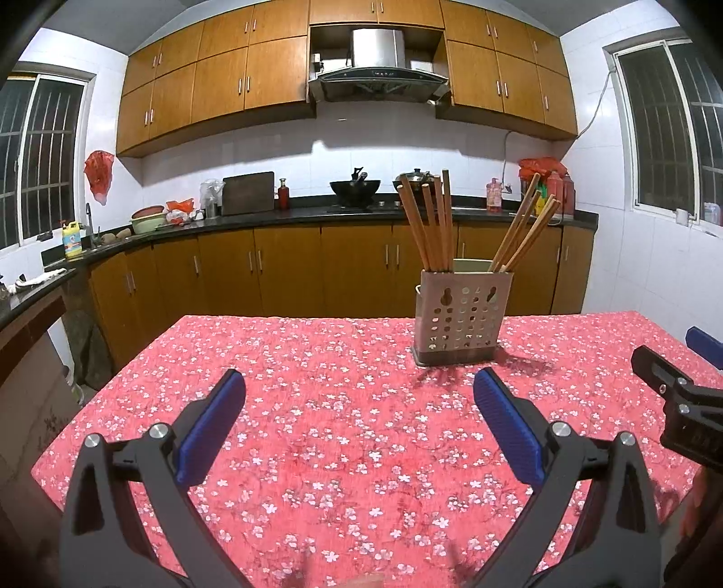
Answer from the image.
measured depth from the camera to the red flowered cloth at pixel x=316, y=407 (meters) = 0.31
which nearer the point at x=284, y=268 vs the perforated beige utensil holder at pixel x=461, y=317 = perforated beige utensil holder at pixel x=461, y=317
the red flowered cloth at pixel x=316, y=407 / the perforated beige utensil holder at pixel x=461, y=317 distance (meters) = 0.23
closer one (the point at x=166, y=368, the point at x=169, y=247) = point at x=166, y=368
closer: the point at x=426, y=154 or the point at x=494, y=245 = point at x=494, y=245
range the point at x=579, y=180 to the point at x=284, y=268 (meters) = 2.27
